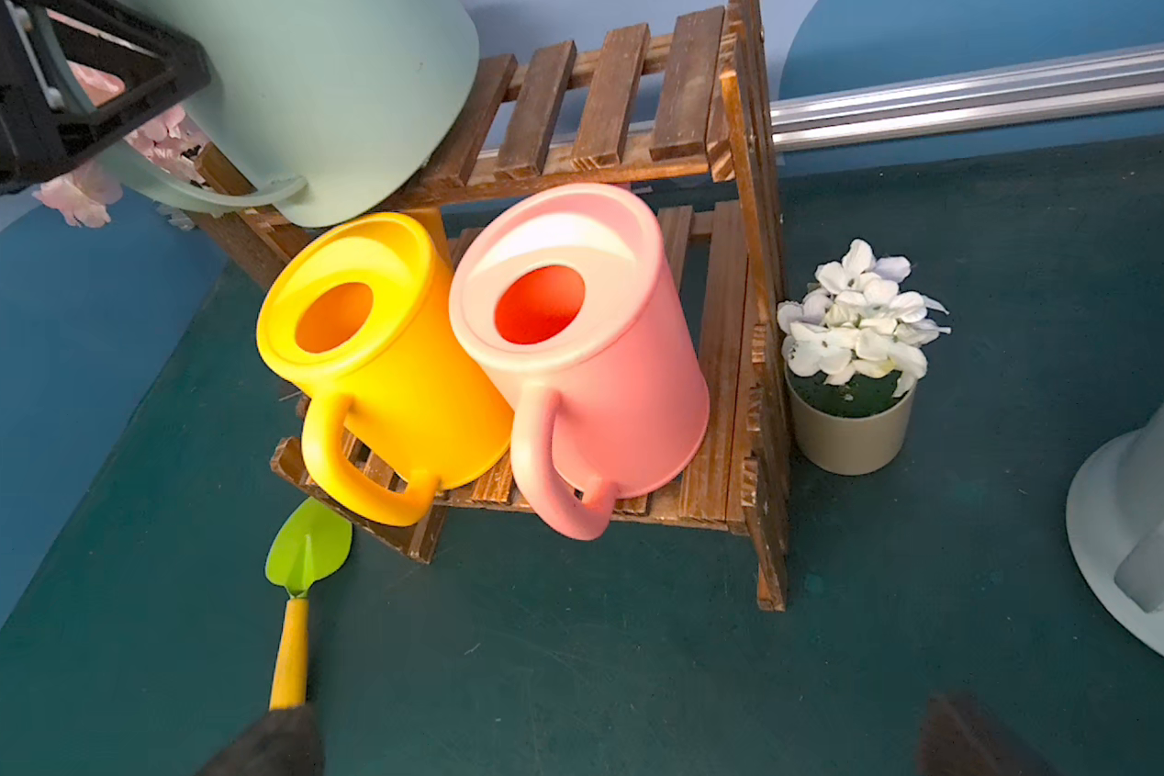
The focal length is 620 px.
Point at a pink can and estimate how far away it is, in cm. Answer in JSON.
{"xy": [579, 278], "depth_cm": 26.5}
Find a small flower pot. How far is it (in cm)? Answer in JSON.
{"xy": [848, 446], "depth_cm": 42.1}
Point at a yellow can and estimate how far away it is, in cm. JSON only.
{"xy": [359, 340], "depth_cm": 27.9}
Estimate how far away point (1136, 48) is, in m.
0.47
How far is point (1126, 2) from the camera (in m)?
0.45
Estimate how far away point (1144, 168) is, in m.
0.51
